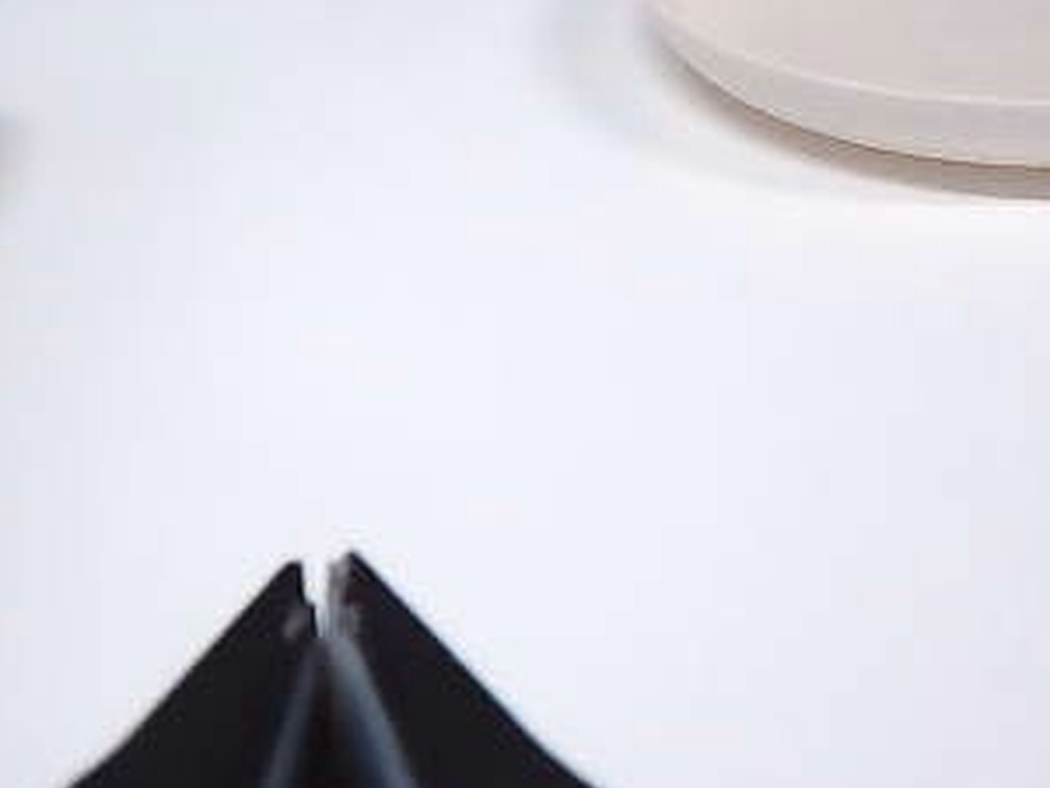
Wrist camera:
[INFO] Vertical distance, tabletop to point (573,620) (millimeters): 0
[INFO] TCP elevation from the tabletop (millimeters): 106
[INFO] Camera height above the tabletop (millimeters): 198
